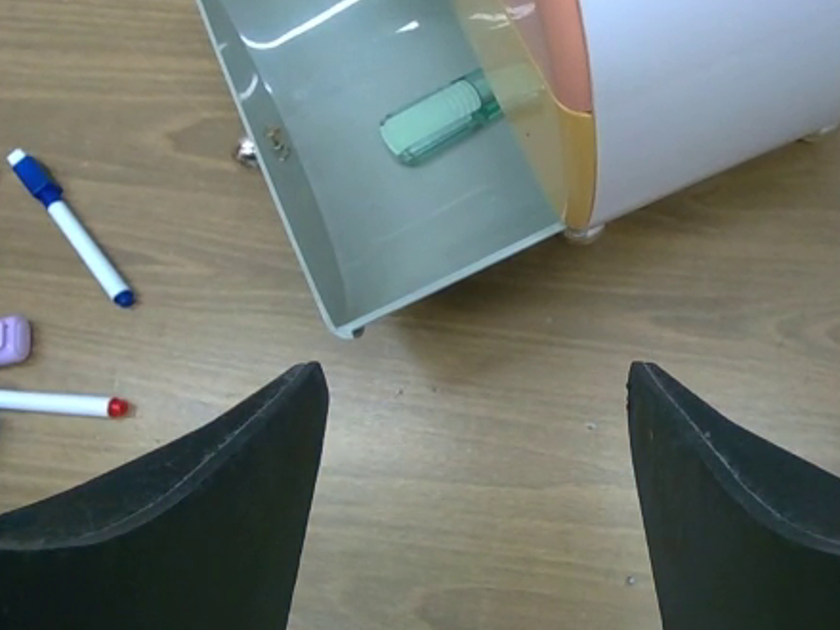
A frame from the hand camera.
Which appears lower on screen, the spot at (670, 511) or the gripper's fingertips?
The spot at (670, 511) is lower in the picture.

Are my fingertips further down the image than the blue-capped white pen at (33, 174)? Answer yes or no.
Yes.

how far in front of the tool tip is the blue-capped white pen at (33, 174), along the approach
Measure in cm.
The blue-capped white pen is 21.9 cm ahead.

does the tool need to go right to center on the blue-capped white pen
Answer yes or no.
no

